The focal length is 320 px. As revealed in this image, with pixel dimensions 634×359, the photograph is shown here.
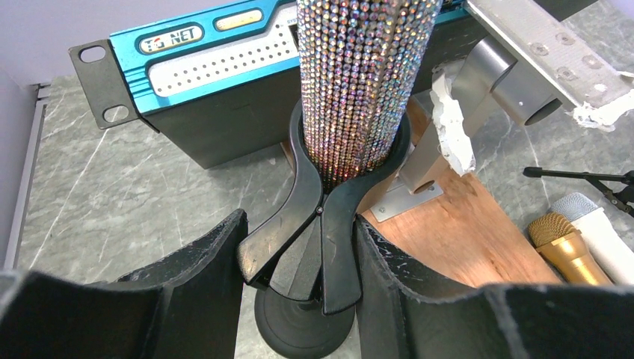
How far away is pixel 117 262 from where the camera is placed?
1.257 feet

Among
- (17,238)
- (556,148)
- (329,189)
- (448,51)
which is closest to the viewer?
(329,189)

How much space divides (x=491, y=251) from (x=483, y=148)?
168mm

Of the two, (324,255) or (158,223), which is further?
(158,223)

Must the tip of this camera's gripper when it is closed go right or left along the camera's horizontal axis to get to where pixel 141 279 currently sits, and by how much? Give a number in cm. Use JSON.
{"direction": "left", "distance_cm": 3.5}

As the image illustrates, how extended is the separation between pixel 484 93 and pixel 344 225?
0.164 m

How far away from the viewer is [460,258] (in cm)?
37.9

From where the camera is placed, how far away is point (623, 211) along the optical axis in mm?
428

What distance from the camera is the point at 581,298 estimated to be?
1.31 inches

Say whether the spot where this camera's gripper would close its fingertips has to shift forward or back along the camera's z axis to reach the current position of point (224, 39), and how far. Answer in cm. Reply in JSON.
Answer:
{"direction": "forward", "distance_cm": 2.1}

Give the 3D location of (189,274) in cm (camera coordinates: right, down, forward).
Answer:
(-3.1, 2.3, 7.8)

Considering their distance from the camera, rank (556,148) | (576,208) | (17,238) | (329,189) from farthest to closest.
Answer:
(556,148) > (17,238) > (576,208) > (329,189)

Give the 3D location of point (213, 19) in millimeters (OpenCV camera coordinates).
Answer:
(-54, -86, 169)

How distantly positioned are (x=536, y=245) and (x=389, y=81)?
391 mm

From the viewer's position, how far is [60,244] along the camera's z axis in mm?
393

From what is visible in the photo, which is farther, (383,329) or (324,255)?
(324,255)

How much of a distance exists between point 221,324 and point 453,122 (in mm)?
195

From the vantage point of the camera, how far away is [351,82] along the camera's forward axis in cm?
9.4

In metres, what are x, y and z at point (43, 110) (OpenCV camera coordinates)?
(-0.452, -0.118, 0.530)

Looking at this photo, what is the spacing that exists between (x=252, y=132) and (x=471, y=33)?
7.90 inches

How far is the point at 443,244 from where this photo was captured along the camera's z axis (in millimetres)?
387

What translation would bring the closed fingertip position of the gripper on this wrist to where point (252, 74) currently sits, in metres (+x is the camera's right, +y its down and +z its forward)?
(-0.028, -0.075, 0.024)

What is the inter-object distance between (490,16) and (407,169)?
0.190 metres

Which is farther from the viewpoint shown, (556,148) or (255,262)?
(556,148)

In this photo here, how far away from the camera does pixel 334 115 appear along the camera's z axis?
0.349ft

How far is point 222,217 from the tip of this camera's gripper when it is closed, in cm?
29.0

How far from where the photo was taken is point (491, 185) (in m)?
0.446
